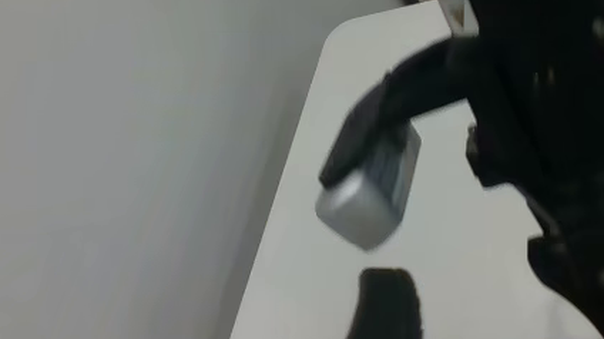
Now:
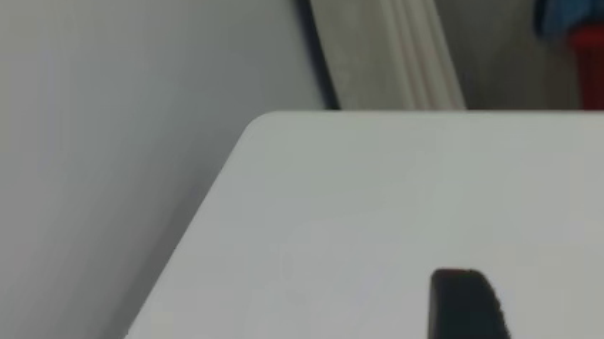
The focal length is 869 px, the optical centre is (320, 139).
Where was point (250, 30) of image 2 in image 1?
out of view
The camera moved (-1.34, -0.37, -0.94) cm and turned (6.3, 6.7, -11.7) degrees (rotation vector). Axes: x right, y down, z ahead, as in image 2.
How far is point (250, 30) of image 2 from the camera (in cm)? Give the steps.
Same point in image 1: out of view, so can't triangulate
Estimated depth ≈ 94.5 cm
